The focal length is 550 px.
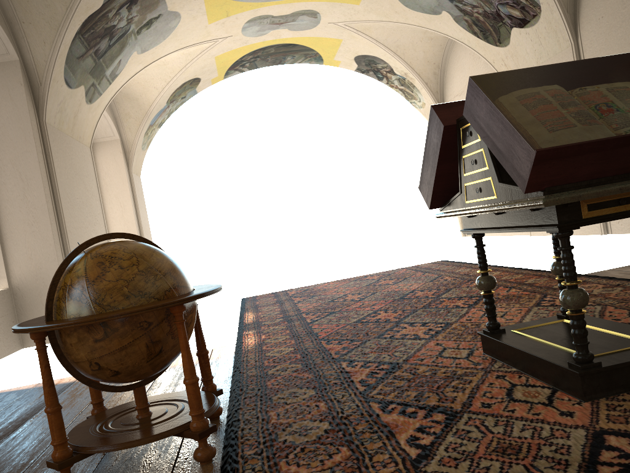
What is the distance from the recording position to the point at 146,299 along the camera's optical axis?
317 cm

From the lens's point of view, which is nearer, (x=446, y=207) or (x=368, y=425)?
(x=368, y=425)

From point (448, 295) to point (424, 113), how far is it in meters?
14.6

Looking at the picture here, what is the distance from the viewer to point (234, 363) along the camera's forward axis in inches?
220

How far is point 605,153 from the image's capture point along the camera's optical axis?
2.79 metres

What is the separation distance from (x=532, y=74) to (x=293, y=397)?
2726 mm

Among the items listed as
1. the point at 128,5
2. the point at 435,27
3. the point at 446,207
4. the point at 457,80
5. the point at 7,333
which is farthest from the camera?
the point at 457,80

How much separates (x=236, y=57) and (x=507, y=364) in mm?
16656

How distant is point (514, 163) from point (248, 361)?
11.7 feet

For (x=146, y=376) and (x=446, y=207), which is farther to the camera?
(x=446, y=207)

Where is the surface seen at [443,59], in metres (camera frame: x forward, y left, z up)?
(18.56, -4.36, 6.39)

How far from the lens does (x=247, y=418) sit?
3.77 metres

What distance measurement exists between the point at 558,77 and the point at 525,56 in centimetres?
1158

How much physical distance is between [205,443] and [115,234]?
4.68 ft

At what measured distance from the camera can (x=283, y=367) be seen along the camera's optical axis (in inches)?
199

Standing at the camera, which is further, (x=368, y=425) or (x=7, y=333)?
(x=7, y=333)

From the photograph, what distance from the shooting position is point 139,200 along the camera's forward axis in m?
18.8

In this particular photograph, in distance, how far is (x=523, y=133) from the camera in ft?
9.21

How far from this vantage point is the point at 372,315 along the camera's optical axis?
692cm

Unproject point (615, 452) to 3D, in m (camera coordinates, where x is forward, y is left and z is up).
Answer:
(2.43, -1.34, -0.91)

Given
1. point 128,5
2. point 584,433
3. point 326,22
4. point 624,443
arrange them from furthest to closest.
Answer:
point 326,22 → point 128,5 → point 584,433 → point 624,443

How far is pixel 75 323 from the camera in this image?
9.48 feet

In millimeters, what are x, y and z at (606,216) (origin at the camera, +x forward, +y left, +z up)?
(3008, -1610, 170)
